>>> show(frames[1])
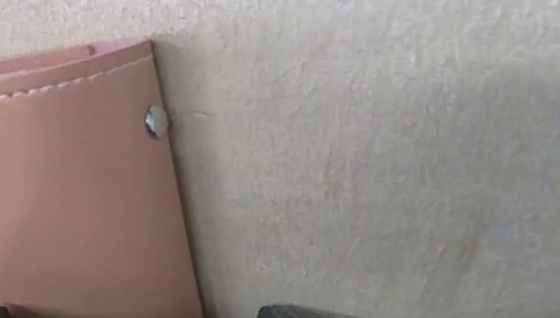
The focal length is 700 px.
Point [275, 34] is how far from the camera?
Approximately 13.0 cm

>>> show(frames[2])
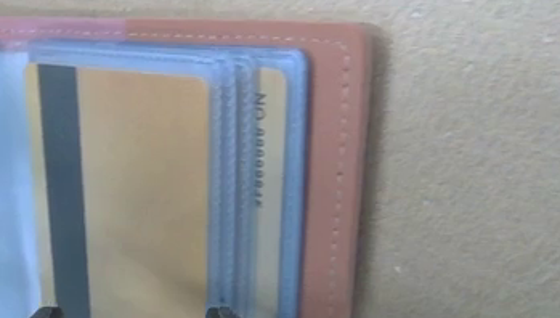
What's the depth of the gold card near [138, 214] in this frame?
Approximately 17.1 cm

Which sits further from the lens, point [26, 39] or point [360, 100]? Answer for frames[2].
Point [26, 39]

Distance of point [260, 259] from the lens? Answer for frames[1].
Approximately 14.7 cm

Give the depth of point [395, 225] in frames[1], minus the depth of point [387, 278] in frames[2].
-2.0 cm

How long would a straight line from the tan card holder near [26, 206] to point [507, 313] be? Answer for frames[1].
Approximately 9.2 cm

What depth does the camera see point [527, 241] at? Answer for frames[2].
Approximately 14.0 cm

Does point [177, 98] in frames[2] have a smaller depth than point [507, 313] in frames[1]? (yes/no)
No

